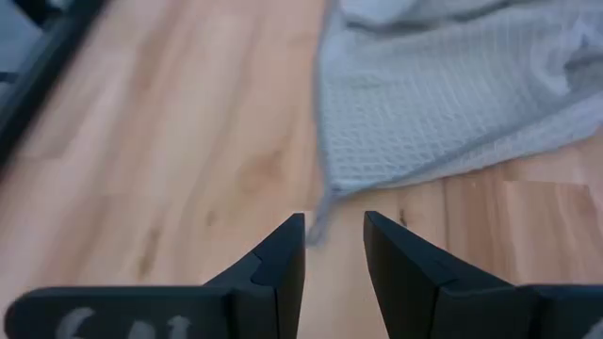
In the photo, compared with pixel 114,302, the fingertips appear higher.
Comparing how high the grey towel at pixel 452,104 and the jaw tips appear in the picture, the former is higher.
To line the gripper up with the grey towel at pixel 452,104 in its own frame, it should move 9.0 centimeters to the right and 2.9 centimeters up.
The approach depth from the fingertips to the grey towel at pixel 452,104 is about 11.3 centimeters.
